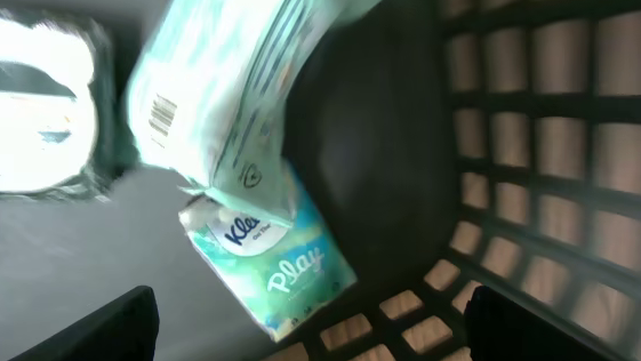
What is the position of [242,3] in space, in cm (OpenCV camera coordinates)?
(-2.6, -5.9, 12.3)

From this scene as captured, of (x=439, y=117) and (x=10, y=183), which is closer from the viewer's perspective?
(x=10, y=183)

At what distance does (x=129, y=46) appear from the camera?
148 millimetres

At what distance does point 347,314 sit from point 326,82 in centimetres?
12.5

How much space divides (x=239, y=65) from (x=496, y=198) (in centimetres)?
14.0

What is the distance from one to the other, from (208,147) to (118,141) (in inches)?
1.67

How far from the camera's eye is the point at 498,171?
7.16 inches

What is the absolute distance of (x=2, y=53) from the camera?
116mm

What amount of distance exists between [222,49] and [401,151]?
0.377ft

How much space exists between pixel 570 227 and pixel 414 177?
0.08m

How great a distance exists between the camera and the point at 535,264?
0.17 metres

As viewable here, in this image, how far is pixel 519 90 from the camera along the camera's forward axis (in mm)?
156

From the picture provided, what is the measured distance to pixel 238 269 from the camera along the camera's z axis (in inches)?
6.23

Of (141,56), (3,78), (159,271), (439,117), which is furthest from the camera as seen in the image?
(439,117)

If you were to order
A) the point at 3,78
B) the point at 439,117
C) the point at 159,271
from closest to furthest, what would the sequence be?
the point at 3,78 < the point at 159,271 < the point at 439,117

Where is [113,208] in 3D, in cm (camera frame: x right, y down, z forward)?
(-9.2, 1.3, 16.2)

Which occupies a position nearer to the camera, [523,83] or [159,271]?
[523,83]

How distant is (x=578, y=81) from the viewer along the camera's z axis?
0.13 meters

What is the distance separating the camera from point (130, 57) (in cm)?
14.9

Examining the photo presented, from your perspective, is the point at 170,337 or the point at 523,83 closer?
the point at 523,83

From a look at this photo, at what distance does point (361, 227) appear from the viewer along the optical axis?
0.685ft

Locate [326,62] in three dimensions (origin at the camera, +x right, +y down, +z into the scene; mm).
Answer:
(3, -57, 179)

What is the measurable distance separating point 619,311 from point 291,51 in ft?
0.51
